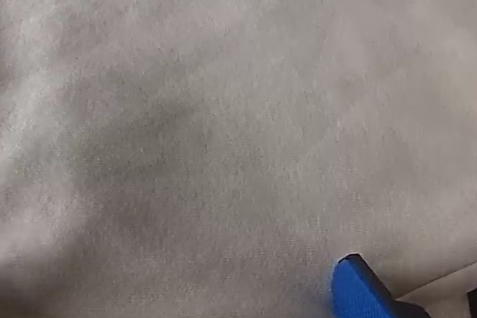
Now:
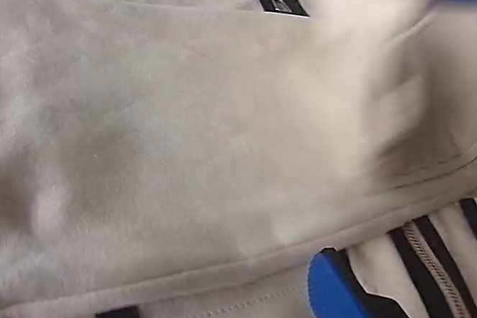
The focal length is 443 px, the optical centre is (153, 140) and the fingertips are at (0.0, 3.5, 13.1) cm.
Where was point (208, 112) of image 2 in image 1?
[307, 72]
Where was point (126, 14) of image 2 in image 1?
out of view
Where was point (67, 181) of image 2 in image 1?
[97, 187]
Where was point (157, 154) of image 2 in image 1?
[234, 140]
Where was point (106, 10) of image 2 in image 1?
out of view
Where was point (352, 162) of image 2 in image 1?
out of view
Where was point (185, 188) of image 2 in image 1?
[274, 192]
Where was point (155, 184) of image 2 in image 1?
[229, 187]
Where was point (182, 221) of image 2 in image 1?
[268, 246]
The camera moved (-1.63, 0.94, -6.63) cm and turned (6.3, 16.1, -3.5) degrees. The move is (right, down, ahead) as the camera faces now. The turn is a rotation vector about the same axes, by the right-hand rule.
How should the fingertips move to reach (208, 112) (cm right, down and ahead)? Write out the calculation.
In image 1: (307, 72)
Lens distortion: too large to triangulate
Estimated depth ≈ 22.8 cm
Right of the camera = (x - centre x) × depth / focal length = (208 - 153) × 22.8 / 443 = 2.8 cm
Down from the camera = (y - centre y) × depth / focal length = (112 - 140) × 22.8 / 443 = -1.4 cm
From the fingertips = (right, down, depth) - fingertips = (2.8, -1.4, 22.8) - (0.0, 3.5, 13.1) = (2.8, -4.9, 9.7) cm
Is that point where the fingertips would close? no
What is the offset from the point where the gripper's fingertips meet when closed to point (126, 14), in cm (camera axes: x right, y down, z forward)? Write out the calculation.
In image 1: out of view, so can't triangulate
Estimated depth ≈ 25.9 cm
Right of the camera ≈ -1.6 cm
Down from the camera ≈ -7.6 cm
From the fingertips = (right, down, depth) - fingertips = (-1.6, -7.6, 25.9) - (0.0, 3.5, 13.1) = (-1.6, -11.1, 12.8) cm
Is that point where the fingertips would close? no
